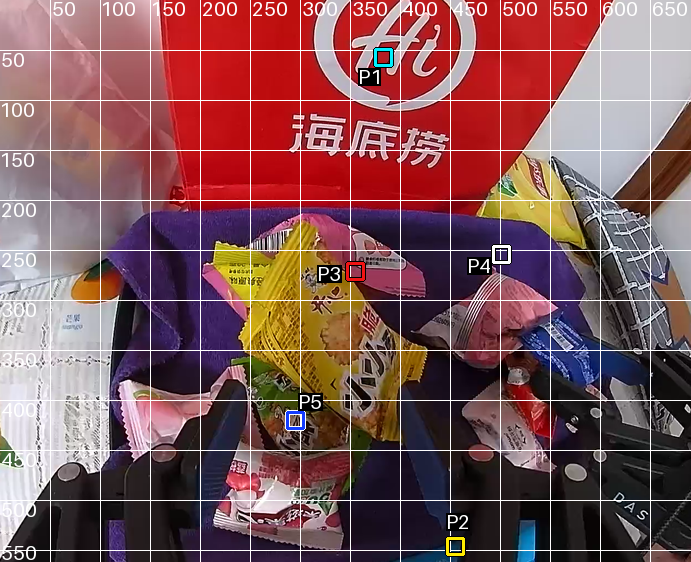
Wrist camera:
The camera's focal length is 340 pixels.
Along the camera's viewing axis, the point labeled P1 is 14.2 centimeters out.
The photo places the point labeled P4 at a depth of 27.5 centimeters.
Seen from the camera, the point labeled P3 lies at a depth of 16.5 centimeters.
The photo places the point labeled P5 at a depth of 13.4 centimeters.
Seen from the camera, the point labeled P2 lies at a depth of 11.8 centimeters.
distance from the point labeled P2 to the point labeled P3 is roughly 14.6 centimeters
